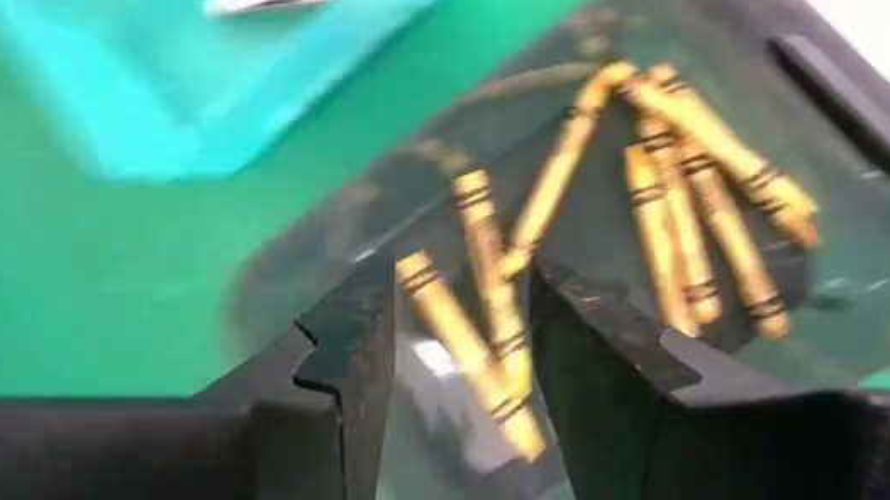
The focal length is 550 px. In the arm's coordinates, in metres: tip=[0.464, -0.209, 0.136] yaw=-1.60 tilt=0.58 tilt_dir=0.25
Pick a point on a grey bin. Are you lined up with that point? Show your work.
Grey bin: pixel (831, 112)
Spot straight below the gripper: (499, 293)
Offset right in the image ≈ 0.107 m
Offset up in the image ≈ 0.056 m
Image right, in the arm's axes = (cos(yaw), sin(yaw)) = (cos(-1.60), sin(-1.60)) = (-0.029, -1.000)
Image up, in the arm's axes = (-sin(yaw), cos(yaw)) = (1.000, -0.029)
Move = offset right * image right + offset up * image up = 0.107 * (-0.029, -1.000) + 0.056 * (1.000, -0.029) = (0.053, -0.109) m
Goal = tip + move = (0.464, -0.209) + (0.053, -0.109) = (0.517, -0.318) m
Distance to move = sqrt(0.053^2 + (-0.109)^2) = 0.121 m
Lined up (within 0.02 m)? 0.121 >= 0.02, so no
